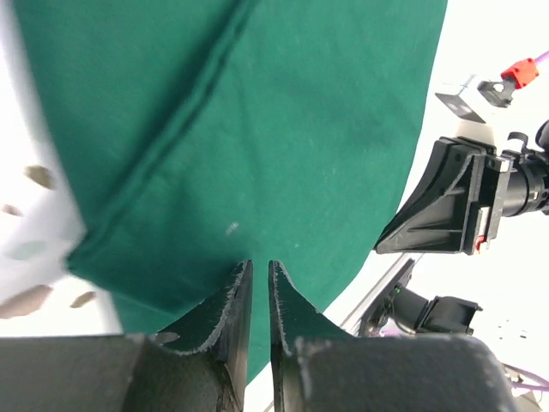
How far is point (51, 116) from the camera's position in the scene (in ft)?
0.359

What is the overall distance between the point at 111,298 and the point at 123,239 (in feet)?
0.127

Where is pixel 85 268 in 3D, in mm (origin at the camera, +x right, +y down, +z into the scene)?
(-78, 24, 132)

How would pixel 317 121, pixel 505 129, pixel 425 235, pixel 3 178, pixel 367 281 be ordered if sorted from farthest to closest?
pixel 367 281, pixel 425 235, pixel 505 129, pixel 317 121, pixel 3 178

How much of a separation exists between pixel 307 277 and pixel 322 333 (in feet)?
0.595

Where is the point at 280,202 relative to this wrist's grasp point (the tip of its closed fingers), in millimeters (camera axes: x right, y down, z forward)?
(9, -28, 43)

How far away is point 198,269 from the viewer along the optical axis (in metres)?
0.166

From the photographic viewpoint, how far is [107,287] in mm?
141

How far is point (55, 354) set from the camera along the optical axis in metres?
0.032

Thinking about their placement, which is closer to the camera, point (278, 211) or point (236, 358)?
point (236, 358)

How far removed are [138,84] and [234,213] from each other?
0.236ft

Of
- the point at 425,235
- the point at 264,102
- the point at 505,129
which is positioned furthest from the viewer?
the point at 425,235

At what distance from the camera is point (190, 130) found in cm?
13.4

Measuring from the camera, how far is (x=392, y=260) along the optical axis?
22.24 inches

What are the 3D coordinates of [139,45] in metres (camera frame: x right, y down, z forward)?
(-0.051, -0.059, 0.119)

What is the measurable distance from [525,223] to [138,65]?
0.807m

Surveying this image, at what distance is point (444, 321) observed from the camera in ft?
1.780

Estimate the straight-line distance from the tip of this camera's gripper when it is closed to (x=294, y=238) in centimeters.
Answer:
7.0

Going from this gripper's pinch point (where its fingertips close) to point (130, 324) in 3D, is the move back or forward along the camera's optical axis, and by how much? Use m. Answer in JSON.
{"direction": "forward", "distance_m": 0.019}

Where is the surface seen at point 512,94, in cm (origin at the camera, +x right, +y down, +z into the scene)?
(19.6, -9.6, 27.8)

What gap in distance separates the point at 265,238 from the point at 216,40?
0.340ft

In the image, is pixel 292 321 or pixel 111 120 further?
pixel 111 120

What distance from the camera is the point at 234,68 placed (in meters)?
0.137

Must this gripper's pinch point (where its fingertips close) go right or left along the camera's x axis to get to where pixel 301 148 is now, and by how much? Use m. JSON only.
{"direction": "right", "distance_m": 0.020}

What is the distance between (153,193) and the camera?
13.5 cm

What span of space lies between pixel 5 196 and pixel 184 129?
0.064 metres

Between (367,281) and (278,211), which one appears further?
(367,281)
